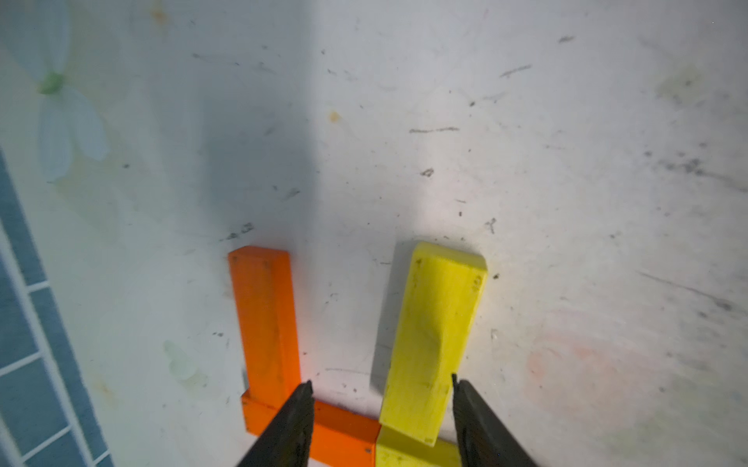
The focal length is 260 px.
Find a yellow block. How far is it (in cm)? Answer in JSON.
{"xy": [448, 273], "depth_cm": 9.9}
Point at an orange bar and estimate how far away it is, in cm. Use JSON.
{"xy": [258, 266], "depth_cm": 12.8}
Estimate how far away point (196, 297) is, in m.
0.173
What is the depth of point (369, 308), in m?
0.132
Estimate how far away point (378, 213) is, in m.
0.116
